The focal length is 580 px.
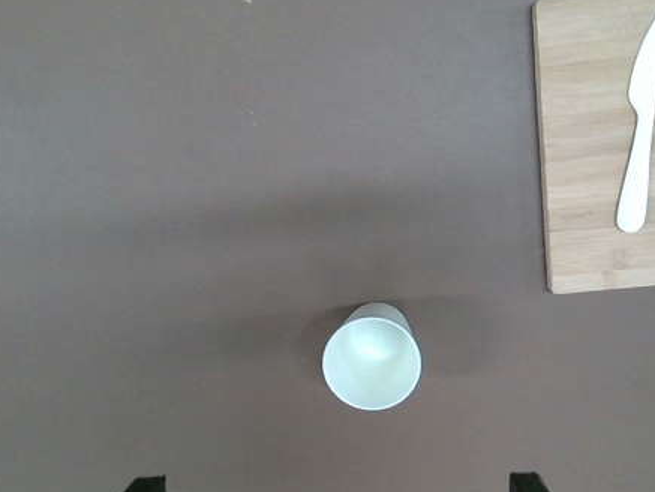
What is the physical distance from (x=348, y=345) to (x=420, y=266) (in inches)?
3.73

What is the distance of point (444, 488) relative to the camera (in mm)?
538

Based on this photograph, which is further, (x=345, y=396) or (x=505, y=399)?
(x=505, y=399)

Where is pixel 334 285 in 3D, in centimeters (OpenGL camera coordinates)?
(0.8, -3.6, -52.1)

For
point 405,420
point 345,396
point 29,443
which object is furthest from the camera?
point 29,443

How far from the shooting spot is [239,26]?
1.626ft

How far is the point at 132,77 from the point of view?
1.693 ft

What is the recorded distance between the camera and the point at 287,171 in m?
0.510

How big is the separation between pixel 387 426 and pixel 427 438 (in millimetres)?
40

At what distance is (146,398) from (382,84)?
36.5cm

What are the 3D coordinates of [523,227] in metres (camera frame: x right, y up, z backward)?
(0.169, 0.016, -0.489)

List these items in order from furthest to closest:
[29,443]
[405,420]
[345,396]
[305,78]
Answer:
[29,443], [405,420], [305,78], [345,396]

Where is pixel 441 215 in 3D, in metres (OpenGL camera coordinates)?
(0.099, 0.026, -0.497)

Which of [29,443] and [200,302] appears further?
[29,443]

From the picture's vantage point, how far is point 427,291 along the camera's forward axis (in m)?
0.510

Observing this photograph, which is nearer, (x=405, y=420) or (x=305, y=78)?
(x=305, y=78)

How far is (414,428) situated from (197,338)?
220 millimetres

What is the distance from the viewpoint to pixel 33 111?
1.750 feet

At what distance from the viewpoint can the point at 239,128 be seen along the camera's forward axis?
1.674ft

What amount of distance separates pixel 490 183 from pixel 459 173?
28mm

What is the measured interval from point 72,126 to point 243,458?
0.342m

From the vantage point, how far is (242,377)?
54.8cm

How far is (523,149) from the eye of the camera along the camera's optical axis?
47.8 centimetres
